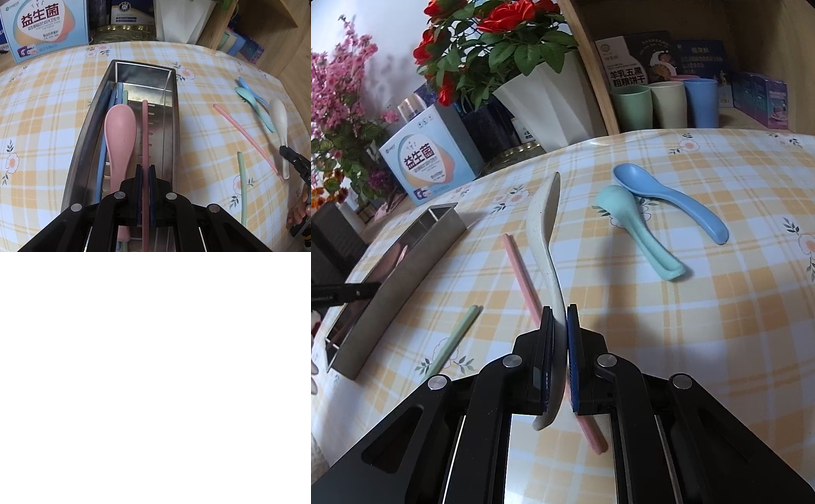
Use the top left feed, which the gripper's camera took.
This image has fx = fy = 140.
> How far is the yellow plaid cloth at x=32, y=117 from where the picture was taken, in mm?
Depth: 153 mm.
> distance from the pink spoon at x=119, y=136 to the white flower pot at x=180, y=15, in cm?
About 32.4 cm apart.
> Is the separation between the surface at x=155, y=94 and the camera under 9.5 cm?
No.
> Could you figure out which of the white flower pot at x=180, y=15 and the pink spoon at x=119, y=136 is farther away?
The white flower pot is deeper.
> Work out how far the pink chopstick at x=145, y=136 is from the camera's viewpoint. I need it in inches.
It's 5.9 in away.
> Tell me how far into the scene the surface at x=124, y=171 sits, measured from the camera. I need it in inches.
I'd estimate 5.1 in.
